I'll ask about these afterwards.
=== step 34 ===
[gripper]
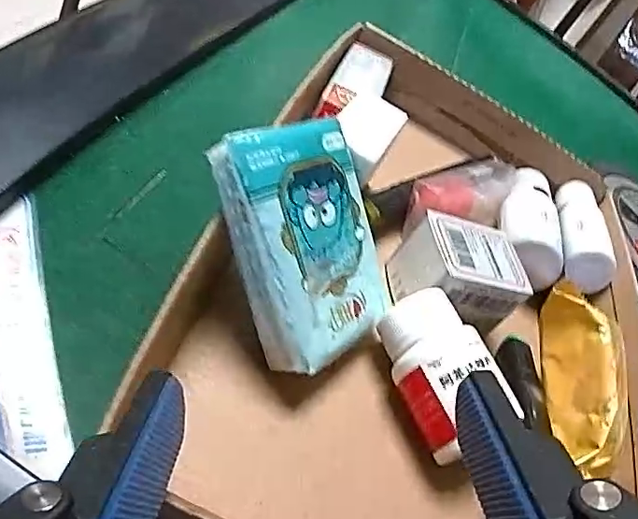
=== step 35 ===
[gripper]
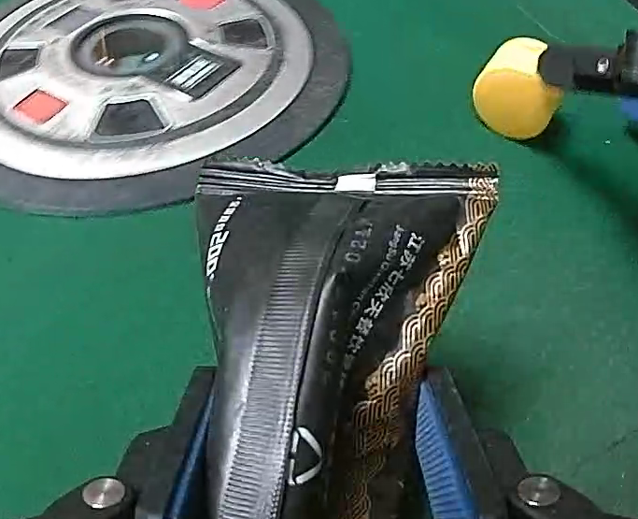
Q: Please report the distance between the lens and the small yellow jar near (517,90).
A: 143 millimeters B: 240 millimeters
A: B: 240 millimeters
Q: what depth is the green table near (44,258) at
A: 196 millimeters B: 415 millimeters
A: A: 196 millimeters
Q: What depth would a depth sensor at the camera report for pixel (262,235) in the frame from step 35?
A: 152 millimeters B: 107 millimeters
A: B: 107 millimeters
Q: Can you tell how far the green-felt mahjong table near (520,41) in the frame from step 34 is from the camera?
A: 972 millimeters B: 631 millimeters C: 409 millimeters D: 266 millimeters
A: B: 631 millimeters
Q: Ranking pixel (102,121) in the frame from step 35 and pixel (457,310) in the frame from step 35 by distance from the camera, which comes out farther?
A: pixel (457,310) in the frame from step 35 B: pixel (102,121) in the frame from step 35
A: B: pixel (102,121) in the frame from step 35
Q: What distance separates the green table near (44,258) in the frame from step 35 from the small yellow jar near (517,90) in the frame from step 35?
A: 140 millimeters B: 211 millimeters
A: B: 211 millimeters
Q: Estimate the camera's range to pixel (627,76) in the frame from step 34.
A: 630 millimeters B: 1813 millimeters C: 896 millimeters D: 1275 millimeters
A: D: 1275 millimeters
